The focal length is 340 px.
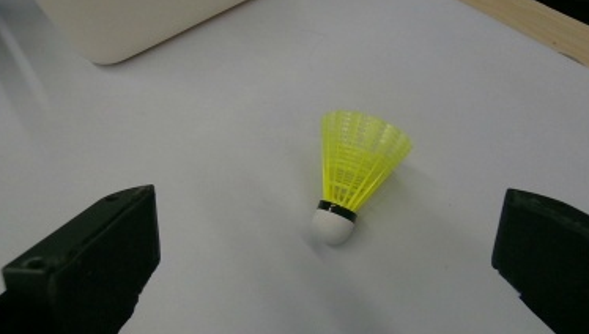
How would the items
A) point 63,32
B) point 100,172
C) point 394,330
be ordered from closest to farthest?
point 394,330
point 100,172
point 63,32

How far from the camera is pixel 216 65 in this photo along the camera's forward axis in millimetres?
321

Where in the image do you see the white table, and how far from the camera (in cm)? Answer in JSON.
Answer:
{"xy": [218, 177], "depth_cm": 25.8}

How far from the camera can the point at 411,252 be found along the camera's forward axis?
0.225m

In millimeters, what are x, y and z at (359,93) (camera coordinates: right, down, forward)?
(57, -64, 299)

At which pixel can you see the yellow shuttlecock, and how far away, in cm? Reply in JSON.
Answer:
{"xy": [351, 170], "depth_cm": 21.6}

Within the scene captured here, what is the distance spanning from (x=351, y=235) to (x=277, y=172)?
72 millimetres

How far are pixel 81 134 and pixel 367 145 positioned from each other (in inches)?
9.25

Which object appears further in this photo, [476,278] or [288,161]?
[288,161]

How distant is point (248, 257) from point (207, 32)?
238 mm

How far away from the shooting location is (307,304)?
210 millimetres

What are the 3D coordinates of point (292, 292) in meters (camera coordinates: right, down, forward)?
(-0.001, 0.079, 0.214)

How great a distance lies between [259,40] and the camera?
0.338m

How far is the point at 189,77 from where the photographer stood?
0.313 meters

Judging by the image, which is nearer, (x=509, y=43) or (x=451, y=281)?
(x=451, y=281)

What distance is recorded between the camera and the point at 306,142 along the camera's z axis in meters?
0.272

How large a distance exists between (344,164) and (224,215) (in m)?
0.092

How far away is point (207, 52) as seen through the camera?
33.0 centimetres

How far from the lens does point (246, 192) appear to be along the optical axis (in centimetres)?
25.1
